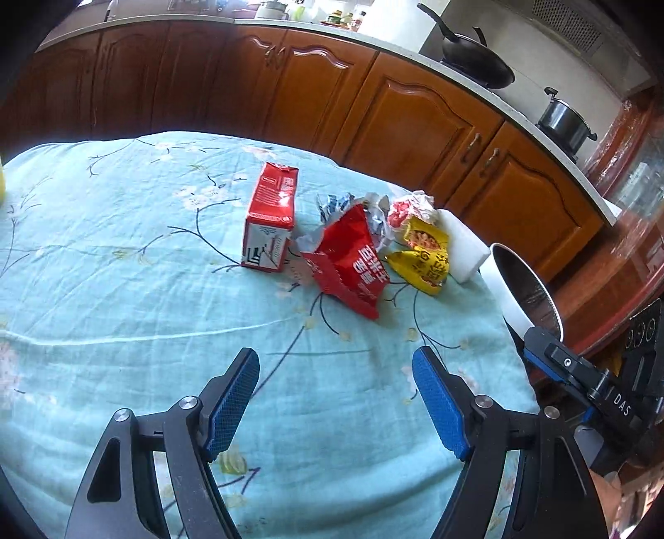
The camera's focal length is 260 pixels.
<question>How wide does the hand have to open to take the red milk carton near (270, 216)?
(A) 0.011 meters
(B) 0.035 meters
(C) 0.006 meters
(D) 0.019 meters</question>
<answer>B</answer>
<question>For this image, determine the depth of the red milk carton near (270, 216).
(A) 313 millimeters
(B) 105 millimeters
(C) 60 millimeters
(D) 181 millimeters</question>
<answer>D</answer>
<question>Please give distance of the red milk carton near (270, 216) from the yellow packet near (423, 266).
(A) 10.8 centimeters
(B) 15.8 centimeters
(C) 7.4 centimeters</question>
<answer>B</answer>
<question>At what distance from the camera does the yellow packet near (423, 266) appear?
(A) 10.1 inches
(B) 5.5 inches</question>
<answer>A</answer>
